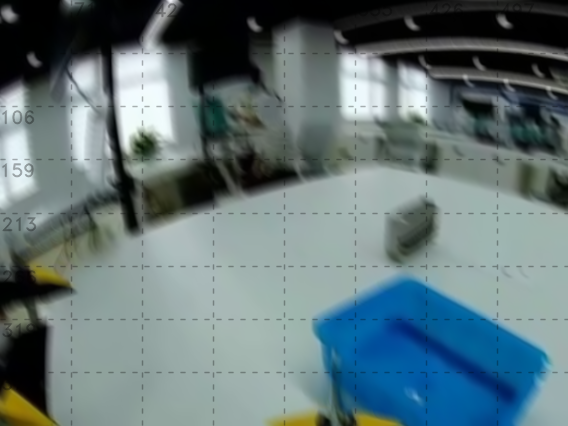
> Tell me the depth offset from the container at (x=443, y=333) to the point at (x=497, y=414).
-0.3 ft.
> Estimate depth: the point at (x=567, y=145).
9.9 ft.
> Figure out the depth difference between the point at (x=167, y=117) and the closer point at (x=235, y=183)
5.0 ft.
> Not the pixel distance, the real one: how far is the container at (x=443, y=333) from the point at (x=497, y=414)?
0.3 ft.
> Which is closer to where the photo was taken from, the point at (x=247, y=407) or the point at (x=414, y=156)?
The point at (x=247, y=407).
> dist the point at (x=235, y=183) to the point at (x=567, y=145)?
16.3 ft.
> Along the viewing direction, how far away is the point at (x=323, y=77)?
13.0 ft.
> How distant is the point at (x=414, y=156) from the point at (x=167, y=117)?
10.8 ft.
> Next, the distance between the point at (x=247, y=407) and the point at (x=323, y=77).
14.3 ft.
